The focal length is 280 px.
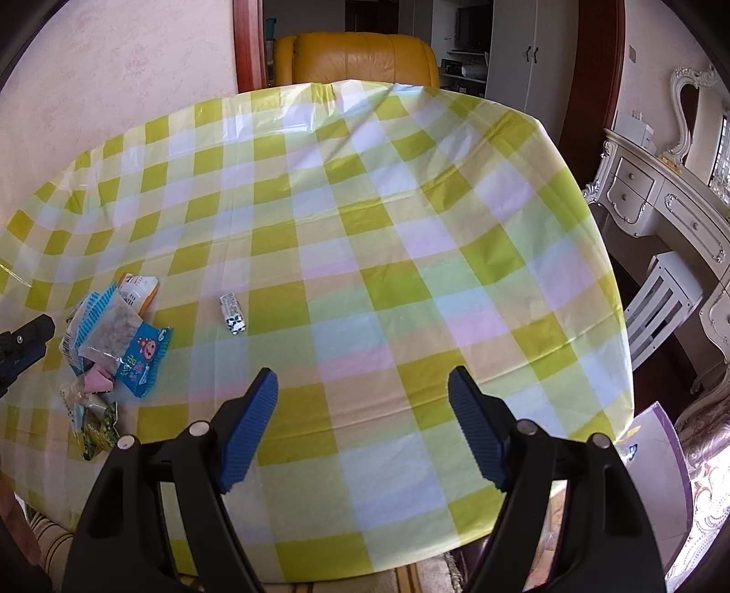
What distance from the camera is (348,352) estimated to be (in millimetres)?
220

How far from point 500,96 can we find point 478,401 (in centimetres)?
229.0

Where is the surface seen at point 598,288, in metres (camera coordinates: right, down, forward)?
(0.223, -0.012, 0.197)

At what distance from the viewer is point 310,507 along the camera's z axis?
141 millimetres

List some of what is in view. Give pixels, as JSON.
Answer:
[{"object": "white dresser", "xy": [671, 200]}, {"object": "yellow armchair", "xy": [356, 57]}, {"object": "purple-rimmed box", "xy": [657, 438]}]

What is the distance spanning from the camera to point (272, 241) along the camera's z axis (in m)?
0.315

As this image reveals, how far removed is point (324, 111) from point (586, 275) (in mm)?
488

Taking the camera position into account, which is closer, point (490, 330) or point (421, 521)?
point (421, 521)

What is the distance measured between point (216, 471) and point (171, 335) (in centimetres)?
22.0

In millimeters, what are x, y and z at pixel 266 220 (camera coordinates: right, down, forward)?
(-127, -106, 344)

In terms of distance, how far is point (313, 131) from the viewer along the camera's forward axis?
1.429 feet

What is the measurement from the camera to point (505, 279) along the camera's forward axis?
263 mm

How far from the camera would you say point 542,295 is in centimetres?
24.1

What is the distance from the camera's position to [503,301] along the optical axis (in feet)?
0.828

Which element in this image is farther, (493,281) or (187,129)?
(187,129)

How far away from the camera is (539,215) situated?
242mm

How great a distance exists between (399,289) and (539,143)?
23.0 cm

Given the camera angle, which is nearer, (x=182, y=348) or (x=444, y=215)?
(x=182, y=348)
